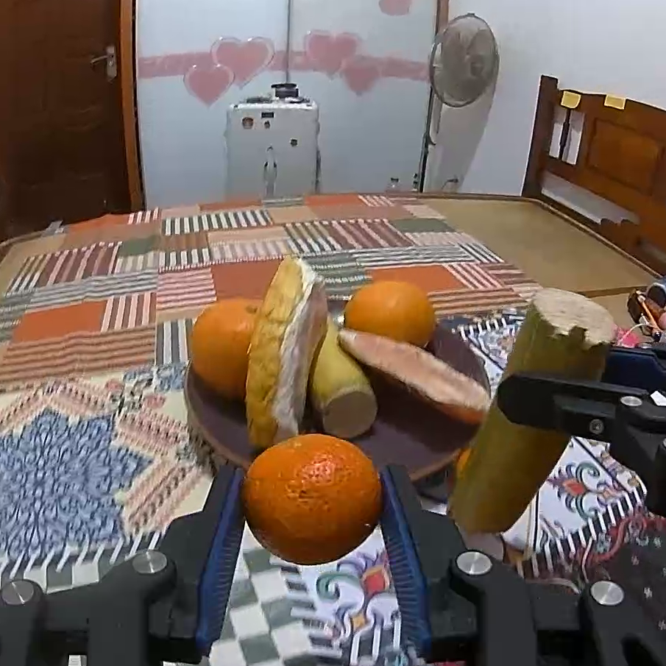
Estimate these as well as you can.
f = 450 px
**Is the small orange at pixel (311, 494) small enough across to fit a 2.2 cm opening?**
No.

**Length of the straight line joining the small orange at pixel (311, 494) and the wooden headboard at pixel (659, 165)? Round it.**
152 cm.

